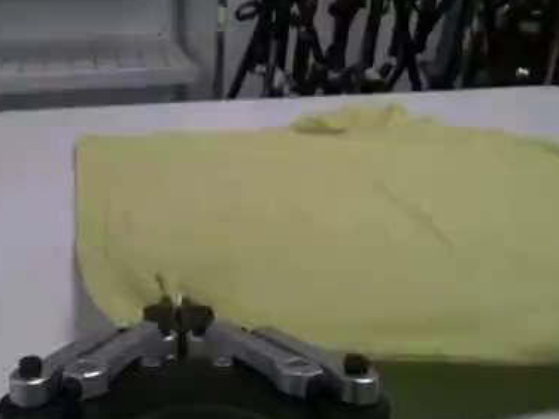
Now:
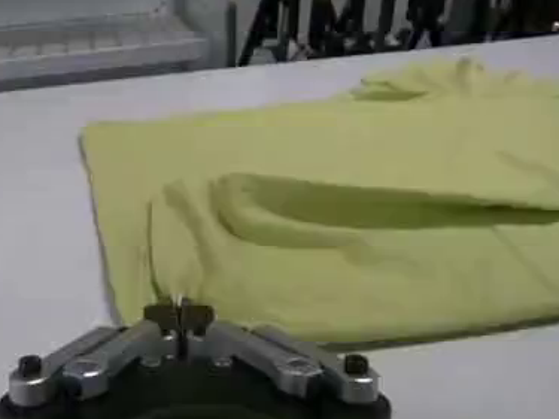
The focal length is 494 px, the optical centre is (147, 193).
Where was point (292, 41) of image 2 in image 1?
[279, 70]
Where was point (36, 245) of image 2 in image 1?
[27, 235]
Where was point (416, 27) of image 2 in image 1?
[398, 63]
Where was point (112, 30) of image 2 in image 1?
[115, 51]
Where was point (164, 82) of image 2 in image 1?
[147, 109]
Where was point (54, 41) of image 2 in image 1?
[61, 58]
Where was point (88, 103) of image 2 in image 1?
[81, 124]
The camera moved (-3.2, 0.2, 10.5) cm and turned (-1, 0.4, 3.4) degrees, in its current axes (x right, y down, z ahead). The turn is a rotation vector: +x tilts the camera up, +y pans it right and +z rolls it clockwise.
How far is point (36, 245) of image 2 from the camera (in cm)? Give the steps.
In image 1: (27, 235)
Lens distortion: small
Without the rotation = (27, 235) rotated by (1, -0.4, -3.4) degrees = (26, 234)
Parallax in y = 234 - 245 = -11 px
Pixels from centre = 234 - 193 = 41 px
Depth = (focal length × move down - pixels from centre × move ahead) / parallax = (494 × 0.2 - 41 × 10.5) / (-11) = (98.8 - 430.5) / (-11) = -331.7 / (-11) = 30.2 cm
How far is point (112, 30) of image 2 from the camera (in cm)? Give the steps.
In image 1: (115, 51)
Lens distortion: small
Without the rotation = (115, 51) rotated by (1, -0.4, -3.4) degrees = (103, 44)
Parallax in y = 44 - 30 = 14 px
Pixels from centre = 44 - 193 = -149 px
Depth = (focal length × move down - pixels from centre × move ahead) / parallax = (494 × 0.2 - (-149) × 10.5) / 14 = (98.8 - (-1564.5)) / 14 = 1663.3 / 14 = 118.8 cm
